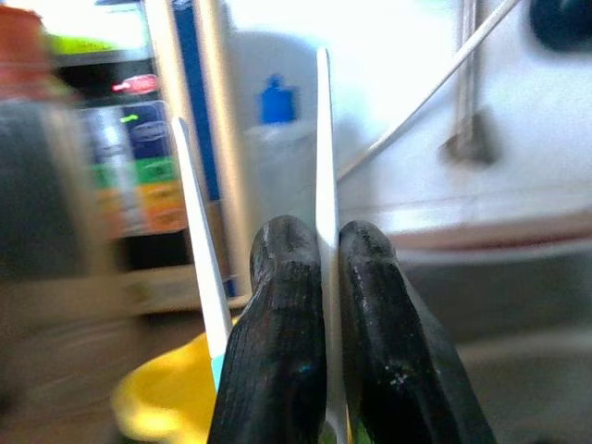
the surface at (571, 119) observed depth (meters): 0.508
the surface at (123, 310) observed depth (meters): 0.299
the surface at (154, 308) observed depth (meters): 0.326
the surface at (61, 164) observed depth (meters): 0.241
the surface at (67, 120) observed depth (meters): 0.245
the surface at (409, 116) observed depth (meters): 0.456
